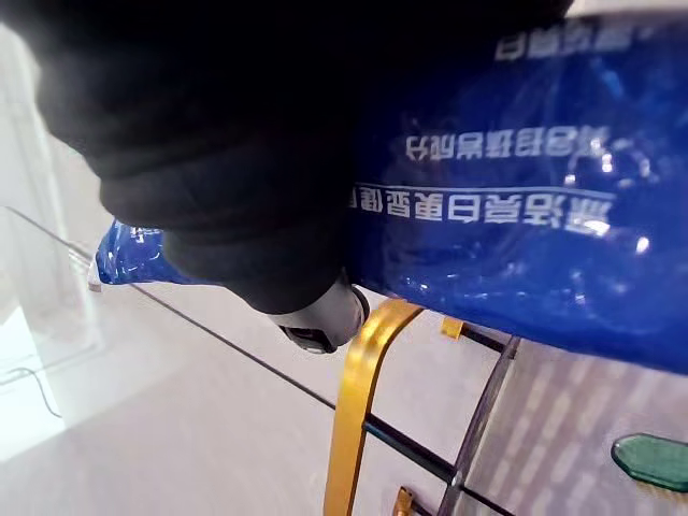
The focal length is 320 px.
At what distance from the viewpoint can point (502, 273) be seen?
6.4cm

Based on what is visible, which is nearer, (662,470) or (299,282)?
(299,282)

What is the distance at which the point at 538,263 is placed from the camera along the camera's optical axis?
60 millimetres

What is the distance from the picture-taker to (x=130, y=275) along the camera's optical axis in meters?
0.127

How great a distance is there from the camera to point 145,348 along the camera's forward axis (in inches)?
21.20

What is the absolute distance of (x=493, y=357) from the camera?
0.202m

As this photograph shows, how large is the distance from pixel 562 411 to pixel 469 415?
5.7 centimetres

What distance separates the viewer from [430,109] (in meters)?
0.060

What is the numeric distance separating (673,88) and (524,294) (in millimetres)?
37

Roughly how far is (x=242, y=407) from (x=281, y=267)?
0.395 meters

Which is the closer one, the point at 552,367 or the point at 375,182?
the point at 375,182

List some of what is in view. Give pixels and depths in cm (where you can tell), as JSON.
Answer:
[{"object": "gold wire rack", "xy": [359, 407]}, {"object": "shiny blue bag", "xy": [515, 214], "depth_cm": 5.9}]

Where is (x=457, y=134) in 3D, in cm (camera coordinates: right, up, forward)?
(2.2, 2.5, 5.9)

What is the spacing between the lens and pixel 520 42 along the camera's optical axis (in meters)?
0.053

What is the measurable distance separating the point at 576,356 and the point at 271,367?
27.1 centimetres

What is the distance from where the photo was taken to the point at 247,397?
0.391 m

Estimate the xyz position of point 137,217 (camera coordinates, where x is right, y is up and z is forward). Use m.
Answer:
(-0.035, 0.009, 0.058)

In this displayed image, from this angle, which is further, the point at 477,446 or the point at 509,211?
the point at 477,446
